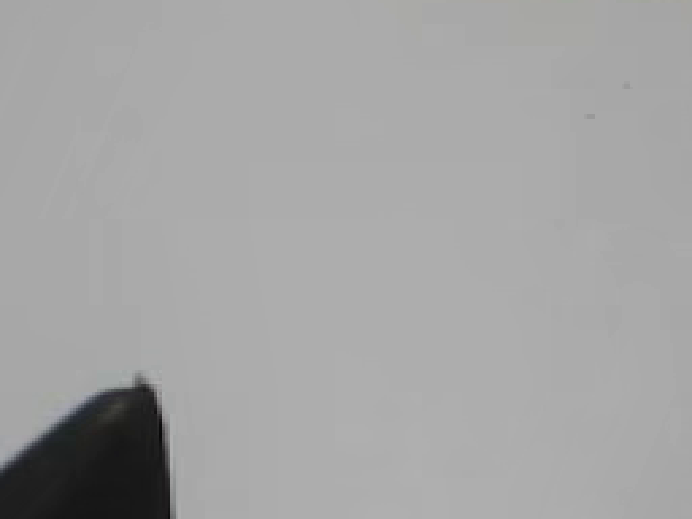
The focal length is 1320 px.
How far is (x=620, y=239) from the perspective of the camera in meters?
0.381

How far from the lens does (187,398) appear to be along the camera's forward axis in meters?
0.363

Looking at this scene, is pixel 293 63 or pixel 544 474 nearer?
pixel 544 474

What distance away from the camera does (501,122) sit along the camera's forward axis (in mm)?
410

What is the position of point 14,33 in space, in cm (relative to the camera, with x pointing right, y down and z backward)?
(-10.6, -7.4, -44.4)

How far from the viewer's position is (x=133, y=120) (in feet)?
1.377

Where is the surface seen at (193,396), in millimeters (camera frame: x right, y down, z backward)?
(-40, 35, -363)

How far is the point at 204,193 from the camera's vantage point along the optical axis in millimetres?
402

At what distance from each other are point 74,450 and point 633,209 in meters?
0.299

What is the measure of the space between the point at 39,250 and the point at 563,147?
15.6 cm

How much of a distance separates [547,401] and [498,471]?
24 millimetres

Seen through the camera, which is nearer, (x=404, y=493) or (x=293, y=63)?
(x=404, y=493)

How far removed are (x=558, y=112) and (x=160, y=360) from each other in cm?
14.2

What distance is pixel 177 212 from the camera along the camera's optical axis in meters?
0.399

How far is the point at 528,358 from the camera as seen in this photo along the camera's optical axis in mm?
361

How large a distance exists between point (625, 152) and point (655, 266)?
43 millimetres

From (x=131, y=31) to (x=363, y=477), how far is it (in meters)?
0.178

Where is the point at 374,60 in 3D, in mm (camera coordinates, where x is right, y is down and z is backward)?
(9, -64, -428)

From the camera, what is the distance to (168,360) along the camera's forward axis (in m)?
0.371

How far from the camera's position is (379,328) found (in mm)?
371
